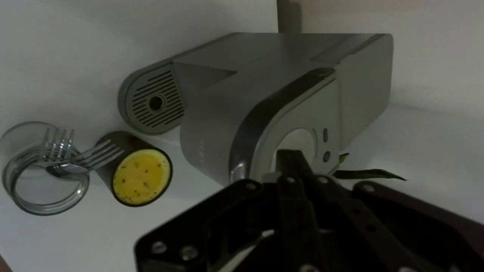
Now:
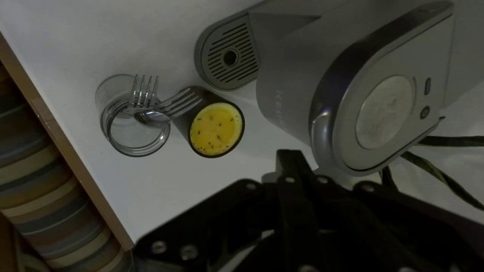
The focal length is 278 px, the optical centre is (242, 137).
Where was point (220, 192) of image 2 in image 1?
on the gripper
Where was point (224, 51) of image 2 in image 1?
[149, 96]
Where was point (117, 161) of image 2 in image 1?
[23, 218]
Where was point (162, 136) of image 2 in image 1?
[79, 190]
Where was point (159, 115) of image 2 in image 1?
[76, 167]
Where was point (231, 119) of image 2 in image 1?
[158, 165]
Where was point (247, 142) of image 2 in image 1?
[177, 185]
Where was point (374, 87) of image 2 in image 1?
[281, 139]
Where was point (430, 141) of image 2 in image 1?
[340, 175]
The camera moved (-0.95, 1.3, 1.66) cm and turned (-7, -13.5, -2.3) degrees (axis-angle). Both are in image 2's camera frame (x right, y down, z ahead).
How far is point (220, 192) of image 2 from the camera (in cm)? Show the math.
In image 1: it moves with the camera, so can't triangulate
Depth by eye ≈ 11.6 cm
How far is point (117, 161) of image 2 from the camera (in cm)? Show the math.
In image 1: (23, 218)
Lens distortion: small
With the camera's turn undone = (23, 218) rotated by (7, 13.5, 2.3) degrees = (116, 168)
Shift in y = 168 − 161 = 7 px, too small to triangulate
Depth by eye ≈ 45.5 cm
